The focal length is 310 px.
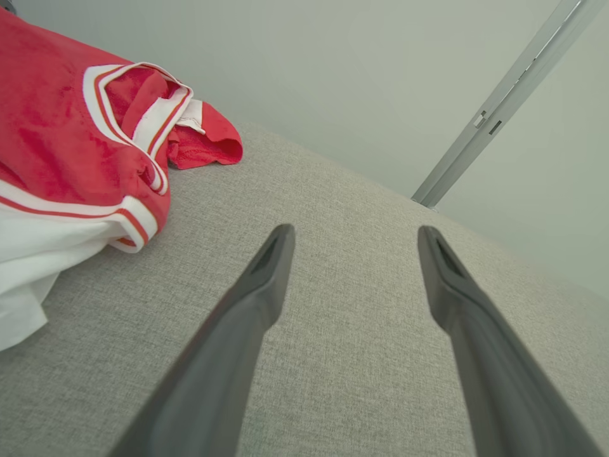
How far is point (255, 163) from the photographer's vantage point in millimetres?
337

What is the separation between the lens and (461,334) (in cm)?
6.9

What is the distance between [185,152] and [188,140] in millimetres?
14

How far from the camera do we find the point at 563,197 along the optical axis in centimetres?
69.6

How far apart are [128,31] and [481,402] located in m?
0.84

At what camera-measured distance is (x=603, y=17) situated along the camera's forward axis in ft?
1.57

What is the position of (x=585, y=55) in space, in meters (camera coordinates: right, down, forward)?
(0.555, -0.344, 0.521)

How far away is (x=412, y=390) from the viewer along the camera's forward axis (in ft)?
0.70

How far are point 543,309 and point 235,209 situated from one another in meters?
0.40

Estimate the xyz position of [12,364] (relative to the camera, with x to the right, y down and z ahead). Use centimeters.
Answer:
(-13.3, 6.2, 15.1)

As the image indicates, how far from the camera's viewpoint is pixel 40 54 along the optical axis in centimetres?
20.6

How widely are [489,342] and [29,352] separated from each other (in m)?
0.20

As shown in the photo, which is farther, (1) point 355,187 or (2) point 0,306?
(1) point 355,187

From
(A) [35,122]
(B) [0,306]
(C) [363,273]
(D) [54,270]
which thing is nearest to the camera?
(B) [0,306]

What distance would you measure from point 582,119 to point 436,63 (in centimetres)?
35.7

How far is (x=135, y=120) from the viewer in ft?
0.82

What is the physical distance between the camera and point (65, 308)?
0.573ft

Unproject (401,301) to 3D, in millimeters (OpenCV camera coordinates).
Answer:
(87, 65, 269)

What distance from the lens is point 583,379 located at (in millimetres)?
293

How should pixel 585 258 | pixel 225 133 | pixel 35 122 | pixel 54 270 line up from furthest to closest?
pixel 585 258
pixel 225 133
pixel 35 122
pixel 54 270

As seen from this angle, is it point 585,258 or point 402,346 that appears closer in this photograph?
point 402,346

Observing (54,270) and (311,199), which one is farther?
(311,199)

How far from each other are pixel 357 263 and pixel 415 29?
20.52 inches
